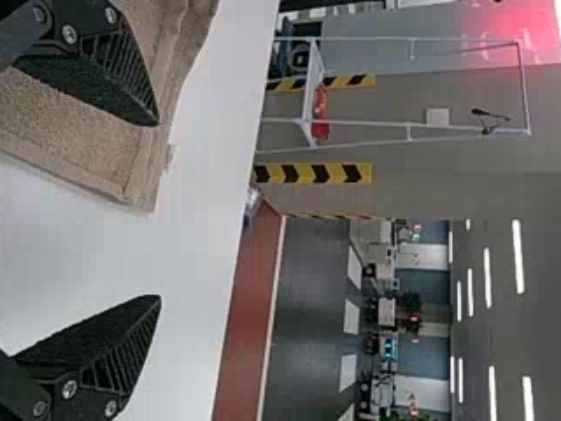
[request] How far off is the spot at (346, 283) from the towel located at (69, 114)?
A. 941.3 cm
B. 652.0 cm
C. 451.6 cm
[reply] B
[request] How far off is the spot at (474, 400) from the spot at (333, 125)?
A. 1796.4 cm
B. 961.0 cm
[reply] B
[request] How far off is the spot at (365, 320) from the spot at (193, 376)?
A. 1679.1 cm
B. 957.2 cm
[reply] B
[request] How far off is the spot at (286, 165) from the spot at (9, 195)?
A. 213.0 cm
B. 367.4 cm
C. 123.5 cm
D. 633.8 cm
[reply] A
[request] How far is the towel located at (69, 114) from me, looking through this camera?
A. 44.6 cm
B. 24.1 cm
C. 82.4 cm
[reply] B
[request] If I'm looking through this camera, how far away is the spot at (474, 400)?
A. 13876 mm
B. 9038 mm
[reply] B
